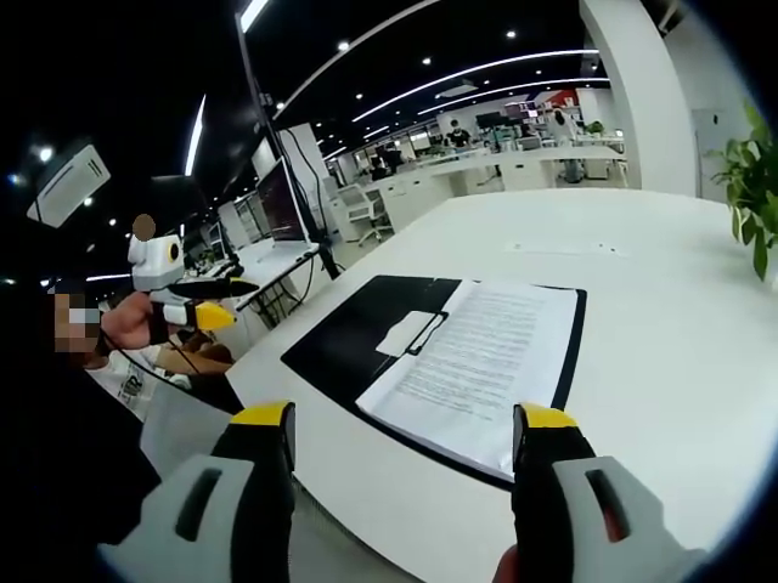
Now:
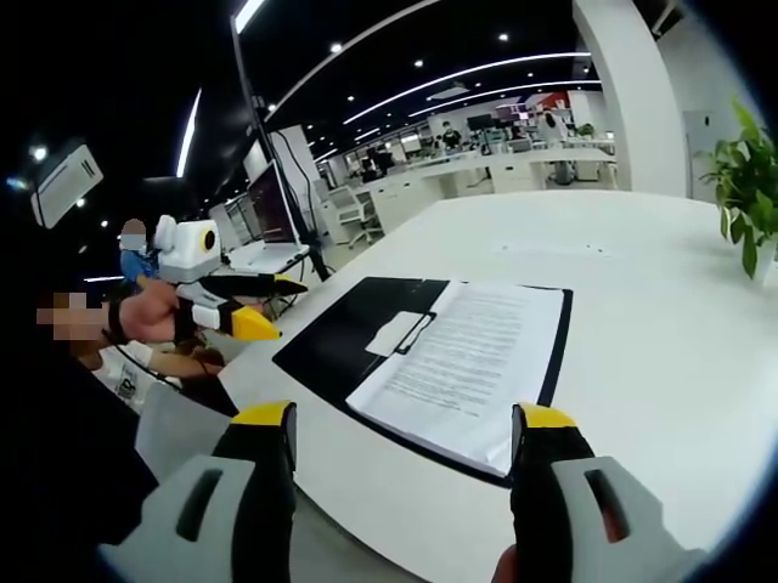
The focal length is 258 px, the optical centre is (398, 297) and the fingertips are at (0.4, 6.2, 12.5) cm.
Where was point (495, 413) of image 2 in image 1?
[508, 417]
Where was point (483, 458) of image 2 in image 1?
[495, 464]
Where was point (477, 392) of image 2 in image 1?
[489, 395]
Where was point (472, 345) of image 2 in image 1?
[484, 346]
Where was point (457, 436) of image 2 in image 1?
[469, 440]
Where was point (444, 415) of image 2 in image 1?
[456, 419]
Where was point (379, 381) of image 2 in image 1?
[390, 383]
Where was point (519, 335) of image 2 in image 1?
[533, 337]
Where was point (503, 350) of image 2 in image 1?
[517, 352]
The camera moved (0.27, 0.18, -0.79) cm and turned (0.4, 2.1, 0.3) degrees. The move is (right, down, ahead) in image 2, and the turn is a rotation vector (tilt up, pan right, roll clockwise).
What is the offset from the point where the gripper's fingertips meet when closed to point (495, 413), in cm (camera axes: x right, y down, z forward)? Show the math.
In image 1: (508, 417)
Lens distortion: too large to triangulate
Depth ≈ 23.0 cm
Right of the camera ≈ 9.8 cm
Down from the camera ≈ 11.8 cm
From the fingertips = (right, down, depth) - fingertips = (9.8, 11.8, 23.0) - (0.4, 6.2, 12.5) = (9.4, 5.6, 10.5) cm
Is that point where the fingertips would close? no
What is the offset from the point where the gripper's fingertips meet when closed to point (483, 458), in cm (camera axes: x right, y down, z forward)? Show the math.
In image 1: (495, 464)
Lens distortion: too large to triangulate
Depth ≈ 19.3 cm
Right of the camera ≈ 7.7 cm
Down from the camera ≈ 14.7 cm
From the fingertips = (right, down, depth) - fingertips = (7.7, 14.7, 19.3) - (0.4, 6.2, 12.5) = (7.3, 8.5, 6.8) cm
Is that point where the fingertips would close? no
